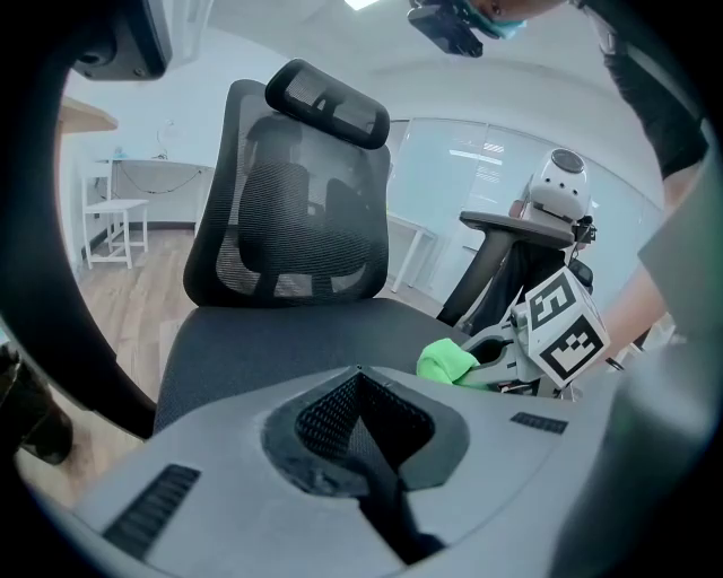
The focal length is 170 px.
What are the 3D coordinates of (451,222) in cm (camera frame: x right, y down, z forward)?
(123.3, -90.7, 215.8)

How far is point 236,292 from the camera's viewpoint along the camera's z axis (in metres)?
0.287

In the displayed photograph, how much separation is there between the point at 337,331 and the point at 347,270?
190 mm

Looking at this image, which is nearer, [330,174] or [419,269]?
[330,174]

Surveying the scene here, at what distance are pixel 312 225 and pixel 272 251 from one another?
10.3 cm

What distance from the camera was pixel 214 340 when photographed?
0.554 feet

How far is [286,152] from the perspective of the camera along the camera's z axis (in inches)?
11.70

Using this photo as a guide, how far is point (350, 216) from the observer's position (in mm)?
414

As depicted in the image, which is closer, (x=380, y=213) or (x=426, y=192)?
(x=380, y=213)

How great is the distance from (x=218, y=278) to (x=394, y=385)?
33.2cm

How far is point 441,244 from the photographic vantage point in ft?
7.435

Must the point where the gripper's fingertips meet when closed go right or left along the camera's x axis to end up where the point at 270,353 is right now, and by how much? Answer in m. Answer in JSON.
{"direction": "left", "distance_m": 0.125}

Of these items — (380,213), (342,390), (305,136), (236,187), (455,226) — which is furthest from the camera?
(455,226)

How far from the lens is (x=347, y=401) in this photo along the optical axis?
0.088 meters

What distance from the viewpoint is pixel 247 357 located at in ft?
0.566

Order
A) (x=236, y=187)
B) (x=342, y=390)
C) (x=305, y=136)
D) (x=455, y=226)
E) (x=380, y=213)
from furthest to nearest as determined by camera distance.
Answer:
(x=455, y=226) → (x=380, y=213) → (x=305, y=136) → (x=236, y=187) → (x=342, y=390)

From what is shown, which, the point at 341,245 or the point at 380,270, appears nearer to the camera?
the point at 341,245

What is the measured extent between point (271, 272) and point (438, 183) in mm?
2746

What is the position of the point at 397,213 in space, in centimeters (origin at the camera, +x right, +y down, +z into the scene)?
(55.2, -120.4, 263.4)

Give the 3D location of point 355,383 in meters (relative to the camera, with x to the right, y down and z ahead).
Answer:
(-0.005, 0.058, 0.094)

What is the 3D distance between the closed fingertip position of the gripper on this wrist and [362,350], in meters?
0.149

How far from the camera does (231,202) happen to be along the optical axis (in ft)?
0.762

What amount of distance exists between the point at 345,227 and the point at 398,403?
15.64 inches

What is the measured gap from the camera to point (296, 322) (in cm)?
27.8

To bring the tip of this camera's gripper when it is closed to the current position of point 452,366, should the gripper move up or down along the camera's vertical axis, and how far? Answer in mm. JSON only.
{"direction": "down", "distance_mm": 38}

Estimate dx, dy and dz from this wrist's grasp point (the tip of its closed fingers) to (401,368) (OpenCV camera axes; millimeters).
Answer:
(48, 64, 121)

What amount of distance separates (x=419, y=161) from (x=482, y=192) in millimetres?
1118
